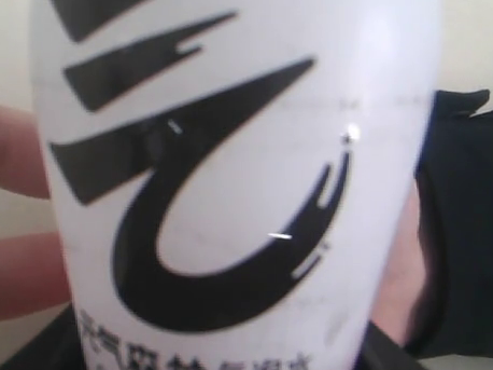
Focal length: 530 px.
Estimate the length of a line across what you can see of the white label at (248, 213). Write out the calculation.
Actual size ~ 4.6 cm
Edge pixels: (56, 213), (399, 213)
Size in the image = 399 - 56 = 343 px
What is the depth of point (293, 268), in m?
0.065
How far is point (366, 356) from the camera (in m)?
0.089
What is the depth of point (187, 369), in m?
0.069
